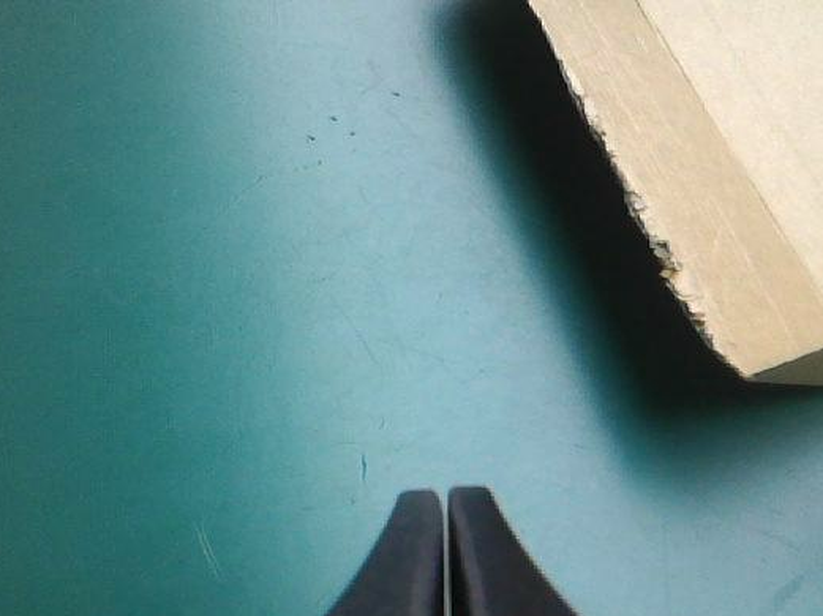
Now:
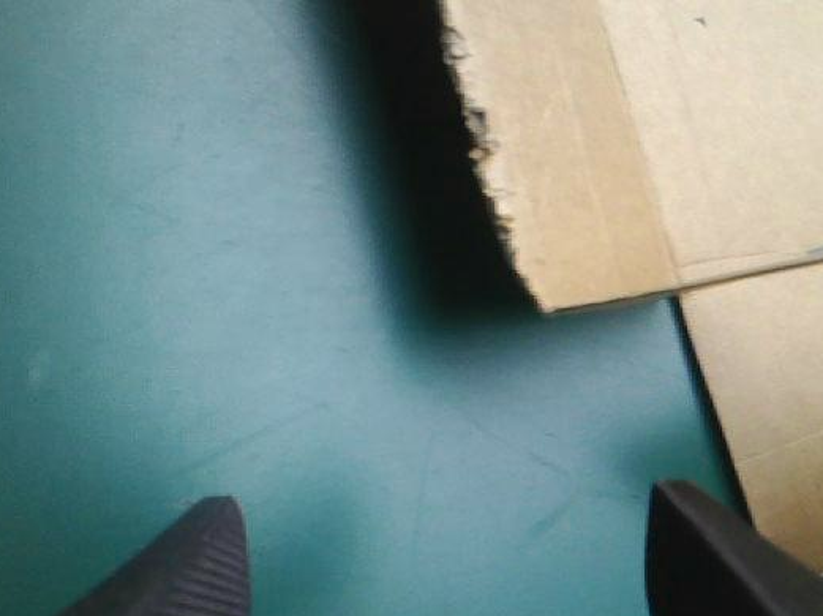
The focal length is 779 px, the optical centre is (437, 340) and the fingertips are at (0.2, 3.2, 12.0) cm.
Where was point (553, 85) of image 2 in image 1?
[718, 223]
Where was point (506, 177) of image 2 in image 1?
[692, 287]
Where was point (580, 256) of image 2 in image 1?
[767, 343]
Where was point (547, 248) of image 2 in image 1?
[736, 336]
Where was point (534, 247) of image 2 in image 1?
[726, 334]
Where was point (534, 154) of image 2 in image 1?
[713, 270]
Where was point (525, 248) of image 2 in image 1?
[718, 335]
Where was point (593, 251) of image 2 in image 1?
[778, 340]
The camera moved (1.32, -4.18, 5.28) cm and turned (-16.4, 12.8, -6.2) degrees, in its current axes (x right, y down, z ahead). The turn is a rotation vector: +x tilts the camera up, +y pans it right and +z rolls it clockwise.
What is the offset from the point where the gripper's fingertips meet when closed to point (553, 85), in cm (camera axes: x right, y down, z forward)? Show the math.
In image 1: (718, 223)
Lens distortion: small
Corrected for the turn = (718, 223) rotated by (16.4, -12.8, 6.2) degrees = (570, 15)
Disparity in y = 15 - 85 = -70 px
Pixels from centre = 15 - 340 = -325 px
Depth = (focal length × move down - pixels from centre × move ahead) / disparity = (779 × (-4.18) - (-325) × 5.28) / (-70) = (-3256.22 - (-1716)) / (-70) = -1540.22 / (-70) = 22.0 cm
Right of the camera = (x - centre x) × depth / focal length = (553 - 437) × 22.0 / 779 = 3.3 cm
Down from the camera = (y - centre y) × depth / focal length = (85 - 340) × 22.0 / 779 = -7.2 cm
From the fingertips = (right, down, depth) - fingertips = (3.3, -7.2, 22.0) - (0.2, 3.2, 12.0) = (3.1, -10.4, 10.0) cm
Between the fingers? no
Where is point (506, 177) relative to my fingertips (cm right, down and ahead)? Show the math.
In image 1: (692, 287)
Lens distortion: small
Corrected for the turn = (692, 287) rotated by (16.4, -12.8, 6.2) degrees = (534, 80)
Disparity in y = 80 - 177 = -97 px
Pixels from centre = 80 - 340 = -260 px
Depth = (focal length × move down - pixels from centre × move ahead) / disparity = (779 × (-4.18) - (-260) × 5.28) / (-97) = (-3256.22 - (-1372.8)) / (-97) = -1883.42 / (-97) = 19.4 cm
Right of the camera = (x - centre x) × depth / focal length = (506 - 437) × 19.4 / 779 = 1.7 cm
Down from the camera = (y - centre y) × depth / focal length = (177 - 340) × 19.4 / 779 = -4.1 cm
From the fingertips = (right, down, depth) - fingertips = (1.7, -4.1, 19.4) - (0.2, 3.2, 12.0) = (1.5, -7.3, 7.4) cm
Between the fingers? no
